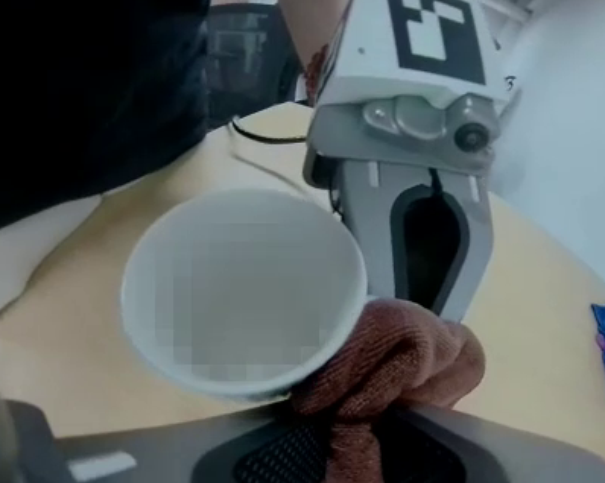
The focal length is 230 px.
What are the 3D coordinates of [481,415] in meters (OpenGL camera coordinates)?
(0.144, -0.142, -0.118)

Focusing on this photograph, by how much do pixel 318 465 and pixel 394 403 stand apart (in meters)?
0.050

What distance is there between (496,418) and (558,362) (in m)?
0.150

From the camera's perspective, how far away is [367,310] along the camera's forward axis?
0.088 meters

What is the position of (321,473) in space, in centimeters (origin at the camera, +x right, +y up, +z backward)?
(0.3, -11.3, -7.8)

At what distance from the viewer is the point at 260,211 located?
0.108 metres

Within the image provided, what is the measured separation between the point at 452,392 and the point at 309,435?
77 millimetres

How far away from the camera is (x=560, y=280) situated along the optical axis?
244mm

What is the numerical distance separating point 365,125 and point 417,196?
0.044 meters

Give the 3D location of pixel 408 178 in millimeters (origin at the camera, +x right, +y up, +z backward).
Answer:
(52, 34, -109)

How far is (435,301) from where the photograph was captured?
0.106 metres

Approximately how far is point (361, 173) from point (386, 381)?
9.5 cm

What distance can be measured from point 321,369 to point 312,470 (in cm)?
5.6

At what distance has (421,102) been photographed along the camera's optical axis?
9.5 cm

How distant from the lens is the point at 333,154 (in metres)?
0.106

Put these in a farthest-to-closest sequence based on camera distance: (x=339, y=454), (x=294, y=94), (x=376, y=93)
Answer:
(x=294, y=94)
(x=376, y=93)
(x=339, y=454)

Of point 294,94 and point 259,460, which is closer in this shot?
point 259,460

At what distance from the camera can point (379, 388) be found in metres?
0.074

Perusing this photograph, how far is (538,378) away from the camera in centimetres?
13.4

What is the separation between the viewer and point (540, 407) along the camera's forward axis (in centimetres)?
11.2

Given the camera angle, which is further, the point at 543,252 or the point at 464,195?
the point at 543,252

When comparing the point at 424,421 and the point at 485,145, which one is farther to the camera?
the point at 485,145

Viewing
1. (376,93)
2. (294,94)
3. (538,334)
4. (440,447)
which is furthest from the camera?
(294,94)
